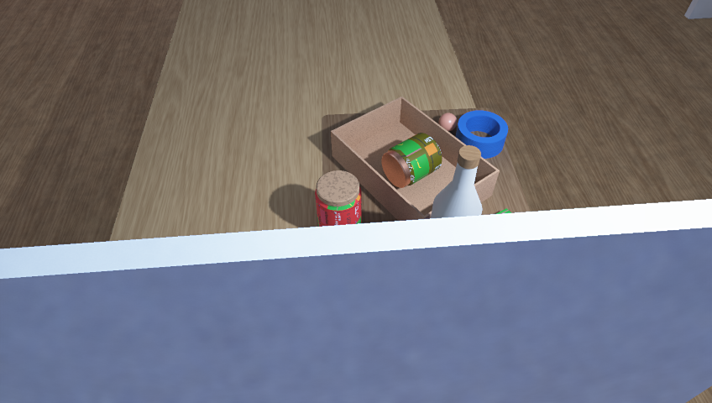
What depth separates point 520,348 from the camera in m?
0.387

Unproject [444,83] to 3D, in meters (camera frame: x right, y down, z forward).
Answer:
(0.233, -0.311, 1.271)

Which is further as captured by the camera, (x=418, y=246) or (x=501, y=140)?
(x=501, y=140)

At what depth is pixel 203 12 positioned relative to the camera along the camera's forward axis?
5.004ft

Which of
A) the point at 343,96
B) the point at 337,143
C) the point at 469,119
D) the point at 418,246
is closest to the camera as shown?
the point at 418,246

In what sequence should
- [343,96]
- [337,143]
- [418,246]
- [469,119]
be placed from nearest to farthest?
[418,246] < [337,143] < [469,119] < [343,96]

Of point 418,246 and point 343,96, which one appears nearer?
point 418,246

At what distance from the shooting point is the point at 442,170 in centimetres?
106.0

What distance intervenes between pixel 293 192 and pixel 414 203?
0.256 meters

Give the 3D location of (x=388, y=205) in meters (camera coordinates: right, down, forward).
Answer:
(0.065, 0.008, 0.977)

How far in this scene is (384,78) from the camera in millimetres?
1288

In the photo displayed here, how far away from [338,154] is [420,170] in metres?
0.191

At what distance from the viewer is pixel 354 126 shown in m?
1.071

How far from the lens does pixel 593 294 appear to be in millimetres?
326

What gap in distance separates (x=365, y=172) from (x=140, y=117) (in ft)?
5.236

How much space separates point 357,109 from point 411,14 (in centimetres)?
49.3

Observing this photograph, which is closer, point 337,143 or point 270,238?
point 270,238

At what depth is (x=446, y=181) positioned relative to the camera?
40.83 inches

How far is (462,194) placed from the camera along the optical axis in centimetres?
70.7

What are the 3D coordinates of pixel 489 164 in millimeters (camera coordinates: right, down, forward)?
(267, -75, 969)

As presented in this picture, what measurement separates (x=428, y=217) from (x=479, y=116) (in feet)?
1.148

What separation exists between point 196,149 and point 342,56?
49.9cm

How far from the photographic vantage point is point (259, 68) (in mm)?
1323
